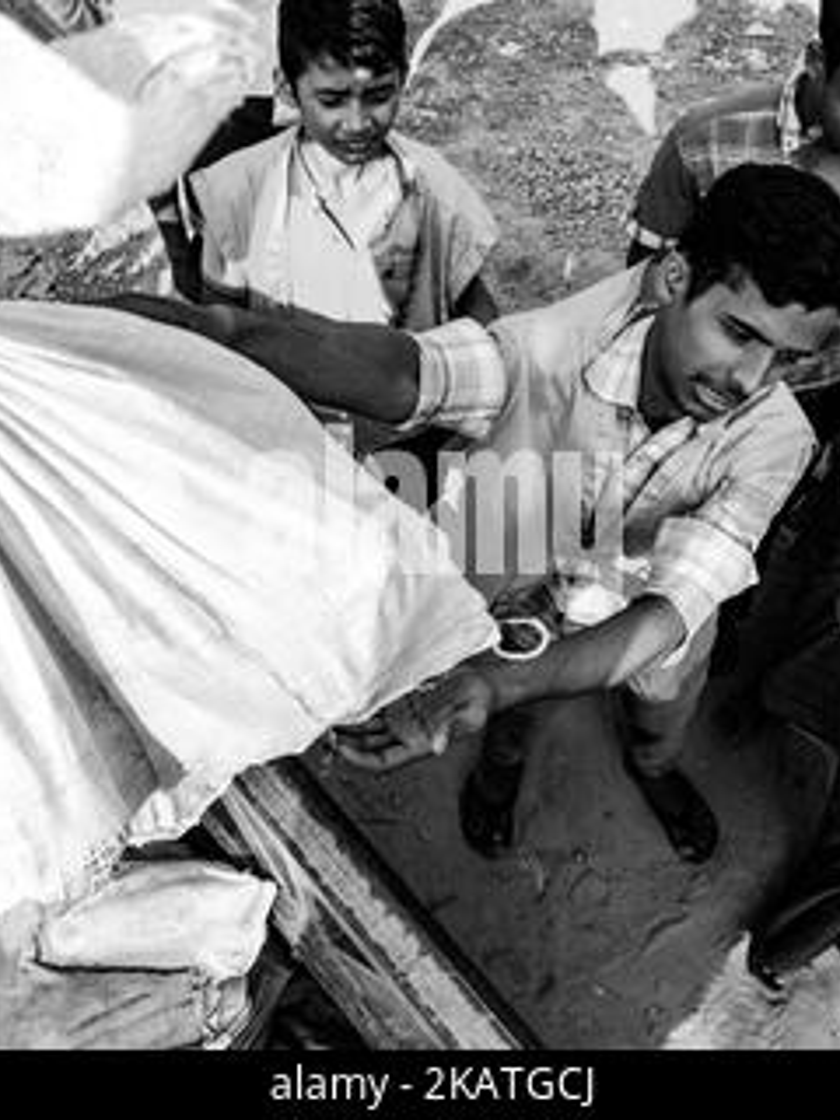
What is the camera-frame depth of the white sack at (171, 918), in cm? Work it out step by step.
Edges: (42, 920), (267, 935)
Physical size across the view ≈ 31.8 cm
Apparent size = √((267 - 42)² + (935 - 920)²) = 225 px
Focal length ≈ 1440 px
Distance from the camera = focal length × physical size / apparent size = 1440 × 31.8 / 225 = 203.5 cm
